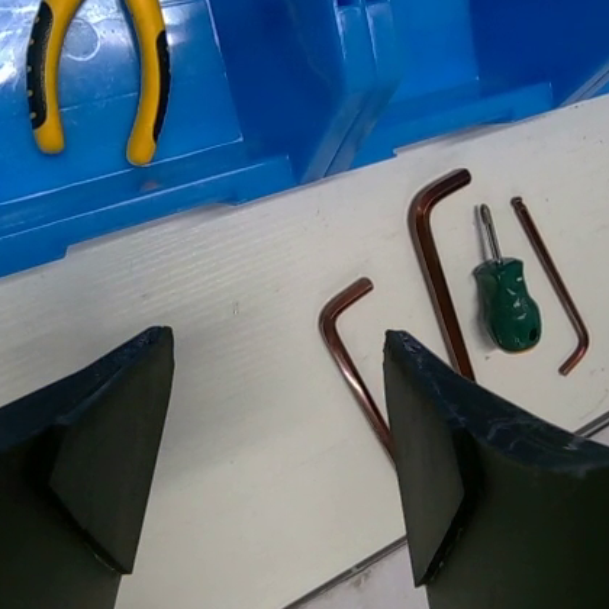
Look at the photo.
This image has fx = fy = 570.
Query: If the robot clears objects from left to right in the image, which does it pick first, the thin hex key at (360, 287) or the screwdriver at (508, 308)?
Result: the thin hex key
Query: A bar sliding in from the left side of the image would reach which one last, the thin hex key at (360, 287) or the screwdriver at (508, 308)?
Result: the screwdriver
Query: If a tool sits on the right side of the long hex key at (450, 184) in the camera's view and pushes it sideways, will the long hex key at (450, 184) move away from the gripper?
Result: no
